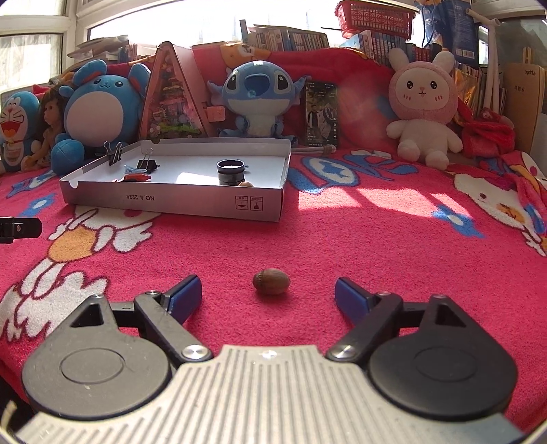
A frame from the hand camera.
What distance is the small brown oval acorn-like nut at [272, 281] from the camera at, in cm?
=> 15.8 cm
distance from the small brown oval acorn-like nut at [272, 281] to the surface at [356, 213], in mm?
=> 138 mm
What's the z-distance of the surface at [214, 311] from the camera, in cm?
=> 14.7 cm
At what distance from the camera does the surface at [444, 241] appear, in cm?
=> 21.2 cm
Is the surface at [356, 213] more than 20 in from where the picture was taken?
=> no
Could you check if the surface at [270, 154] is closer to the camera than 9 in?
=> no
